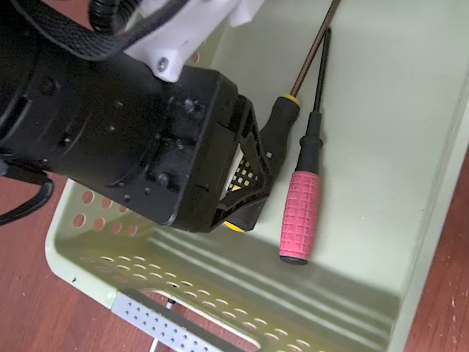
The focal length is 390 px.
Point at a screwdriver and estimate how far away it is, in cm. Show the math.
Position in the image: (304, 192)
Edge pixels: (294, 263), (326, 31)
Apparent span = √((326 − 294)² + (263 − 31)²) = 234 px
Actual span ≈ 15.7 cm
Distance from the camera = focal length × actual span / apparent span = 390 × 15.7 / 234 = 26.2 cm
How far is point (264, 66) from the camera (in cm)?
30.2
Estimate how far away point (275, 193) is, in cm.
27.7
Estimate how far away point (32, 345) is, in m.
0.330
